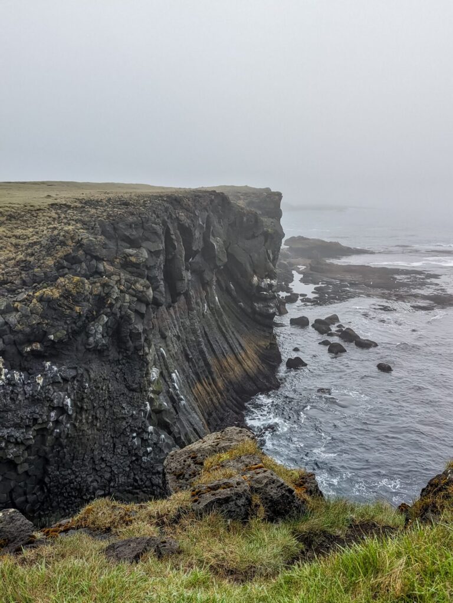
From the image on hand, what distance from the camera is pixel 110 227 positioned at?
22.2 meters

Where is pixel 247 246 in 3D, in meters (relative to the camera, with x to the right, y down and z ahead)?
(2.33, -6.14, 40.38)

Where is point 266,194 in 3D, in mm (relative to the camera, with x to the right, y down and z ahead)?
(6585, -17447, 59094)

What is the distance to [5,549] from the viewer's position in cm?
723

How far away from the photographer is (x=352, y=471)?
2255 centimetres

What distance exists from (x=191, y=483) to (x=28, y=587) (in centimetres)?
610

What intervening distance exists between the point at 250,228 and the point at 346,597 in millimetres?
39638

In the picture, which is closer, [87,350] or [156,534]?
[156,534]

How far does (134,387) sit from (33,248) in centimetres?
913

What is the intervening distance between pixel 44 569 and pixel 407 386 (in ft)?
112

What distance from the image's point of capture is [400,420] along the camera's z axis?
2798 cm

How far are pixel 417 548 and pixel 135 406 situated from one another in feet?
54.4

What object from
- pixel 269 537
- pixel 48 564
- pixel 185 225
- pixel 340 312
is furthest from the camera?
pixel 340 312

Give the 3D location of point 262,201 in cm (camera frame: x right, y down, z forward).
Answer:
(571, -1601, 5806)

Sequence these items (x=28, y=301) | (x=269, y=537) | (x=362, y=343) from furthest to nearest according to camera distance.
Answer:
1. (x=362, y=343)
2. (x=28, y=301)
3. (x=269, y=537)

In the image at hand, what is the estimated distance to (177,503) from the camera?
27.6 ft

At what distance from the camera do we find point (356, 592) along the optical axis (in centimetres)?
368

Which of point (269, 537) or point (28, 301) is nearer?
point (269, 537)

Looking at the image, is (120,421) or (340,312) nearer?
(120,421)

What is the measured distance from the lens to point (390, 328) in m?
48.9

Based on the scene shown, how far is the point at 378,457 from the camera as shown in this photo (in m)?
23.9

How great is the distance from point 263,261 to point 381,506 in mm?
32955

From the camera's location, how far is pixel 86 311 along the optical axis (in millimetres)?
17984
